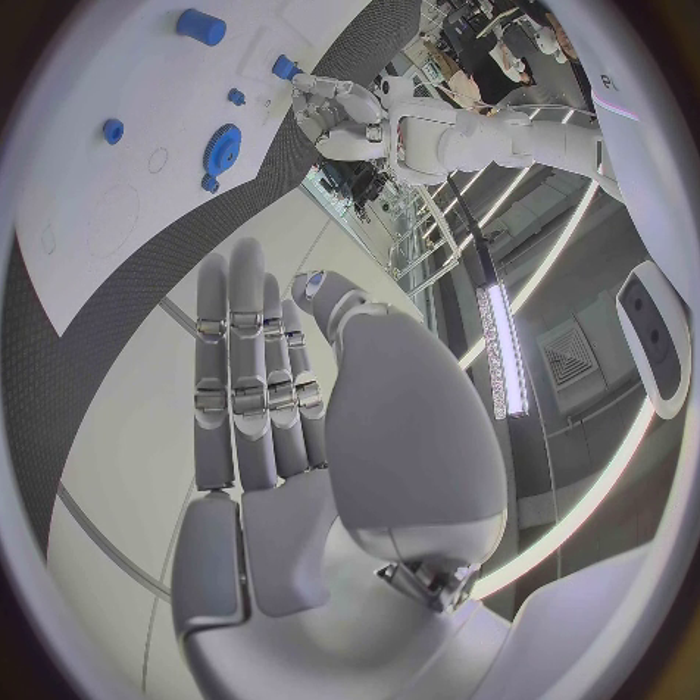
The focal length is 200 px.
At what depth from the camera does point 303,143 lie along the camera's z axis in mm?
410

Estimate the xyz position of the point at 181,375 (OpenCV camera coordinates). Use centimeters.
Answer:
(-90.6, 11.3, 83.1)

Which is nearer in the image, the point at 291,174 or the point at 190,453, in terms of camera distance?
the point at 291,174

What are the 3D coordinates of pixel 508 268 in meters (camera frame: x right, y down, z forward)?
(1.862, -0.762, 1.826)

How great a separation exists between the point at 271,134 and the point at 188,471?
138.4 cm

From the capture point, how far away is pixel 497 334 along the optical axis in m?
0.514

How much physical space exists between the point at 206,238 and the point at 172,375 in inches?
34.28

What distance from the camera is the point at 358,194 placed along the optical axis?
154.8cm

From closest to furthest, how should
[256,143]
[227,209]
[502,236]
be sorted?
[256,143] < [227,209] < [502,236]

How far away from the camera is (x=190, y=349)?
85.2cm

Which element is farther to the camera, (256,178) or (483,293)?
(483,293)

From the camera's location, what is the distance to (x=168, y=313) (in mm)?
773

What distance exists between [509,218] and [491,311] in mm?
2574

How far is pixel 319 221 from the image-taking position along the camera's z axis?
3.587 feet

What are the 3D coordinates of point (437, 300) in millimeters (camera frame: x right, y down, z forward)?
(1116, -500, 2357)

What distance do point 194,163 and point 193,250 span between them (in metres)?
0.179

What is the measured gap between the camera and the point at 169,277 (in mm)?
255

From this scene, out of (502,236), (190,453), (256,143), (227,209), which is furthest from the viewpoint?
(502,236)

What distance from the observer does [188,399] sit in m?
0.865

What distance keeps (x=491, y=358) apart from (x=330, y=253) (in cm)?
94.4

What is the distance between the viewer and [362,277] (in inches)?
46.84

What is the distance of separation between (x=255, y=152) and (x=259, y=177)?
0.102 meters

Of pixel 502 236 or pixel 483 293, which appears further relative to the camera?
pixel 502 236
